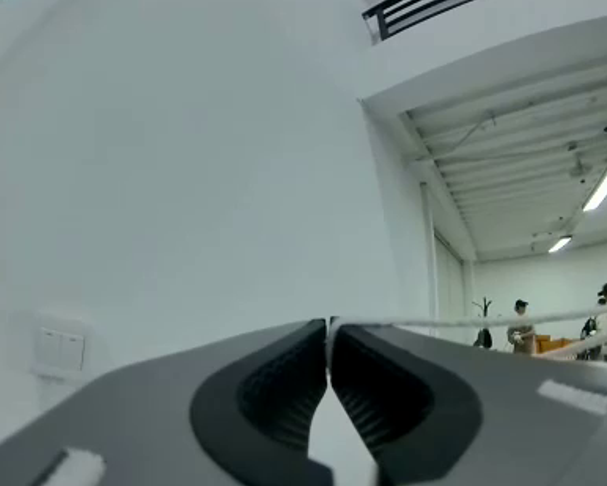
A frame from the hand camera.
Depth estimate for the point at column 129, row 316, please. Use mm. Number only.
352

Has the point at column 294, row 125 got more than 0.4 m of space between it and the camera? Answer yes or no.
yes

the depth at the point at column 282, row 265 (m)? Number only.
0.614

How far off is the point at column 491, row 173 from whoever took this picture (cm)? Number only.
192.2

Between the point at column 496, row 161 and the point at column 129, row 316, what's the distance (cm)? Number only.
263.0

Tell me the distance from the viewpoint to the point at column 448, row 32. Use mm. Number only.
763

